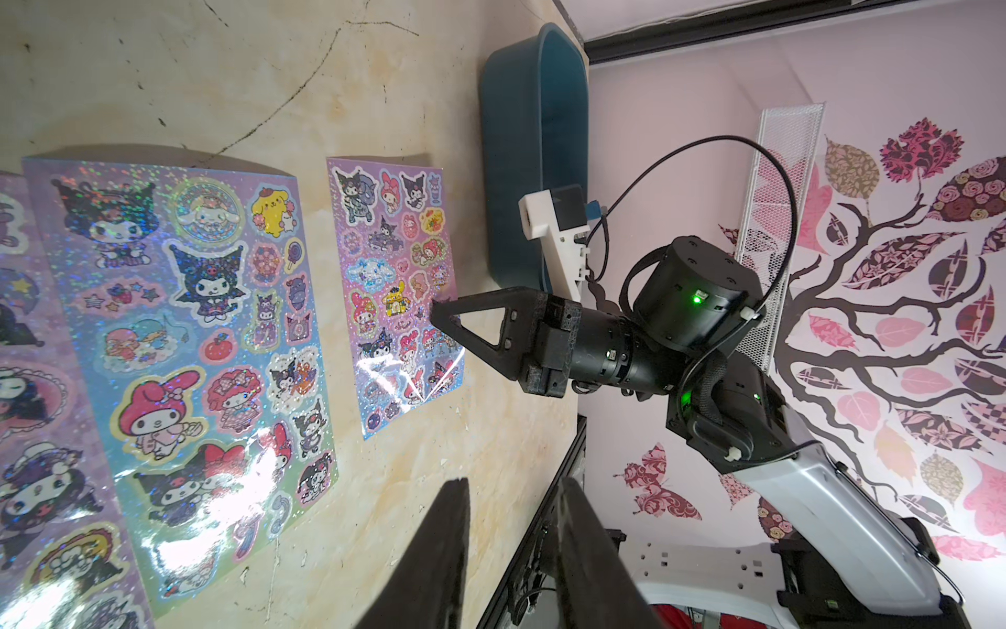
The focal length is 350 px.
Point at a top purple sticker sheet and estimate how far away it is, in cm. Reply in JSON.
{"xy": [396, 263], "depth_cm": 24.8}
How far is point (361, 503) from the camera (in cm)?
23.9
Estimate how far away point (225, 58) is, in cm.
14.9
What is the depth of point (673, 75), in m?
0.645
